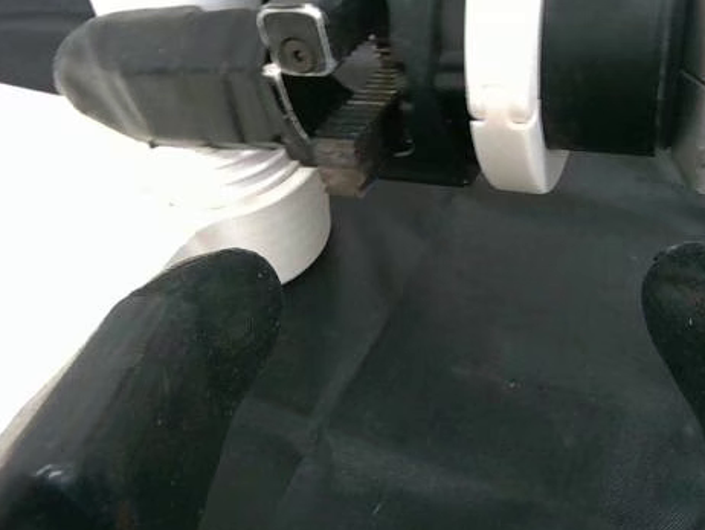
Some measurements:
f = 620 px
Query: From where this photo was taken, how far away is the point at (218,210) in centimetres?
Result: 16 centimetres, roughly.
Query: From where this photo was taken, how far away is the point at (692,130) in centimetres?
Result: 8 centimetres, roughly.
Query: From where this photo was taken, how far away is the point at (598,86) in centimetres?
Result: 8 centimetres, roughly.
Query: From where this photo was taken, how far away is the point at (452,156) in centimetres?
Result: 10 centimetres, roughly.
Query: From where this photo was taken, how far away is the point at (515,96) in centimetres?
Result: 8 centimetres, roughly.
Query: From where this photo was taken, how far away is the point at (237,184) in centimetres?
Result: 15 centimetres, roughly.
Query: I want to know how far the point at (159,330) is from the camera. (Unit: centimetres)
Result: The depth is 7 centimetres.
Query: Measure the point at (159,330) to the point at (218,210), straight line. (Unit: centimetres)
Result: The distance is about 9 centimetres.
